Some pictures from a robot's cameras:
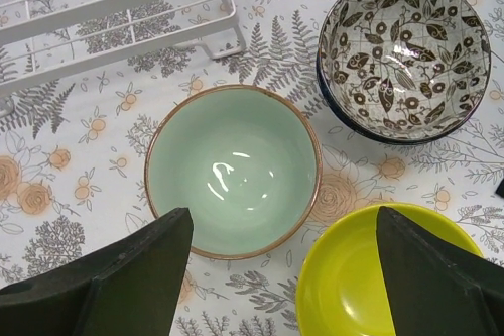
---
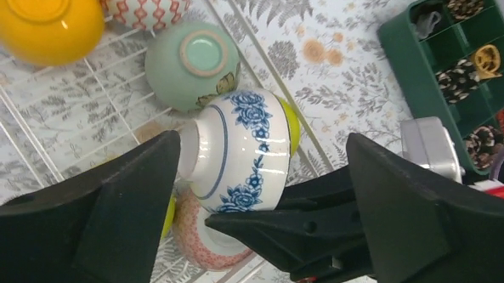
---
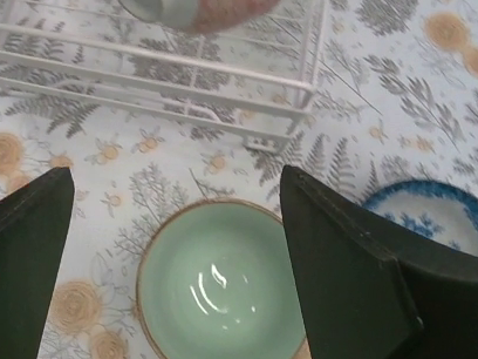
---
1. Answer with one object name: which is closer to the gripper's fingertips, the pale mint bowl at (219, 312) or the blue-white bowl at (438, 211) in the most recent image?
The pale mint bowl
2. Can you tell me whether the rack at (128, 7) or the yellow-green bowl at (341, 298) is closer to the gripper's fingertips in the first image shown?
The yellow-green bowl
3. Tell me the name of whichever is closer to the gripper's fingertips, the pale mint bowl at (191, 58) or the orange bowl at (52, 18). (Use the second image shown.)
The pale mint bowl
